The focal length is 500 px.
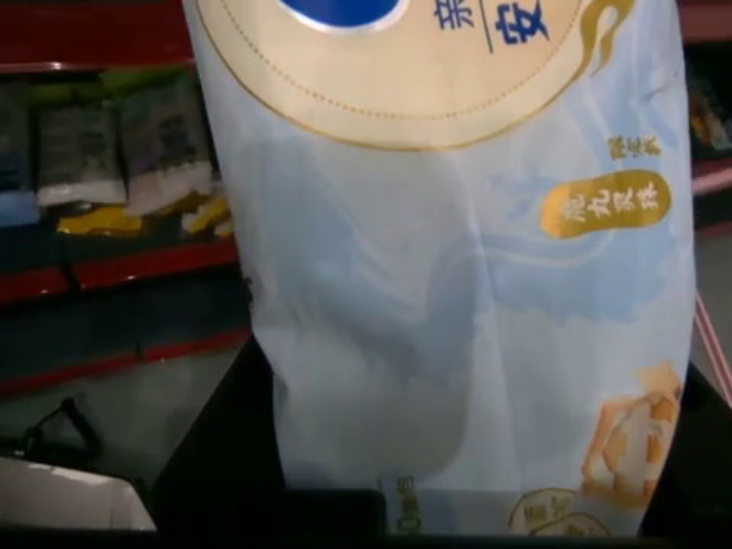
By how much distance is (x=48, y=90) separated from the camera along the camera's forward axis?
733mm

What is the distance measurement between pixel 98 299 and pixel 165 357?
17.4 cm

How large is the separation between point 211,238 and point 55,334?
1.692 feet

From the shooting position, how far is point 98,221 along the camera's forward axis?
2.330 ft

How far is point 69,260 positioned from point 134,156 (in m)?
0.164

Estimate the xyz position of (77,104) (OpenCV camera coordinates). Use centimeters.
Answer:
(-40.6, -24.0, 73.7)

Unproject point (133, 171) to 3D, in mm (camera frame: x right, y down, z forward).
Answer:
(-315, -140, 705)

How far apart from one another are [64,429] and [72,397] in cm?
6.3

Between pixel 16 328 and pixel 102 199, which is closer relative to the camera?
pixel 102 199

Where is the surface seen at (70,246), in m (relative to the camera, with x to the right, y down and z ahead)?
(-0.397, -0.038, 0.705)

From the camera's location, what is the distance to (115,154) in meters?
0.719

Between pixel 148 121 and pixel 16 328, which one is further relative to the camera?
pixel 16 328

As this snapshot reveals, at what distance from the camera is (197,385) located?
113.4 centimetres

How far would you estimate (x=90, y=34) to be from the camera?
349 millimetres

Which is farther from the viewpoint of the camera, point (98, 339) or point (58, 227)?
point (98, 339)

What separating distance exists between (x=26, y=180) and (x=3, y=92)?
0.136 metres

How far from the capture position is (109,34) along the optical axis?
0.352 metres

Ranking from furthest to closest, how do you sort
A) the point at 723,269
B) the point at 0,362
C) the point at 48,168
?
the point at 723,269 > the point at 0,362 > the point at 48,168

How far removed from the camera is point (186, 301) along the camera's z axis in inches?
42.79

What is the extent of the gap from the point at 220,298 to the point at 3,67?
0.790 metres

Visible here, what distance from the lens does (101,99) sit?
745 mm

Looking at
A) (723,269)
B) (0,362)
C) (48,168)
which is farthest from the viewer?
(723,269)

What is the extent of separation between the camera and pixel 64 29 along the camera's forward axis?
0.343 m
